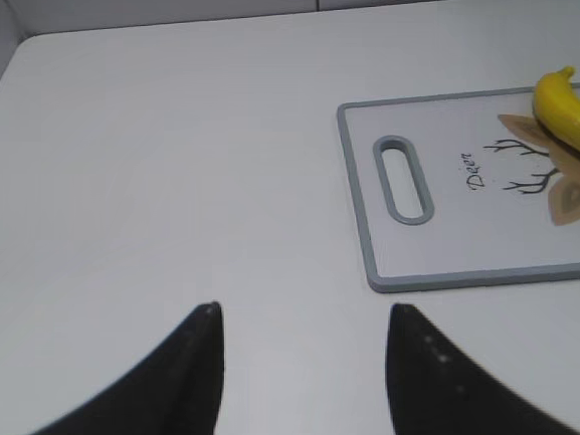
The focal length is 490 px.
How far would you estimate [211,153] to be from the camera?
49.1cm

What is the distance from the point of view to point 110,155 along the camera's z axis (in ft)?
1.633

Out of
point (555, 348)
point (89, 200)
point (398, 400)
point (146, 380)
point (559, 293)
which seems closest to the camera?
point (146, 380)

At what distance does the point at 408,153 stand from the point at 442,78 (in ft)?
0.435

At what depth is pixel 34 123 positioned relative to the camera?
0.537m

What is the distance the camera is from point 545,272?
1.233ft

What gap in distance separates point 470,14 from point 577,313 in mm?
417

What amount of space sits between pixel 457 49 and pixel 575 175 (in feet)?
0.720

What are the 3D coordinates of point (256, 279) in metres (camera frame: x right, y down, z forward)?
(-0.027, 0.050, 0.396)

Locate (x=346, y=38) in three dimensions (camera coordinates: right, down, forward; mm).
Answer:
(69, -220, 605)

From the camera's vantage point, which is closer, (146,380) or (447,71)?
(146,380)

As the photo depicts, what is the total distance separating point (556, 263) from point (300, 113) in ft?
0.921

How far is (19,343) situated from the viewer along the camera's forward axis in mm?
375

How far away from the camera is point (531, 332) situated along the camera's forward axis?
0.355 meters

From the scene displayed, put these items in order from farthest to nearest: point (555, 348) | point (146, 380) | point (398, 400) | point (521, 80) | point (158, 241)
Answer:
point (521, 80) > point (158, 241) > point (555, 348) > point (398, 400) > point (146, 380)

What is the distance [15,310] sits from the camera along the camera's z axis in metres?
0.392

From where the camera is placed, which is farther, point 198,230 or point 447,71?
point 447,71

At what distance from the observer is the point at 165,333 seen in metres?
0.373

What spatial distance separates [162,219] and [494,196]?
0.291 m

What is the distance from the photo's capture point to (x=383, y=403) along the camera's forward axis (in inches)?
13.01

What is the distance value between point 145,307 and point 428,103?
33.9 cm

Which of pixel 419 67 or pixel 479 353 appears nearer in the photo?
pixel 479 353

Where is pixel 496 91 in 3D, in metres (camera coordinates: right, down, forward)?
(0.214, -0.131, 0.512)
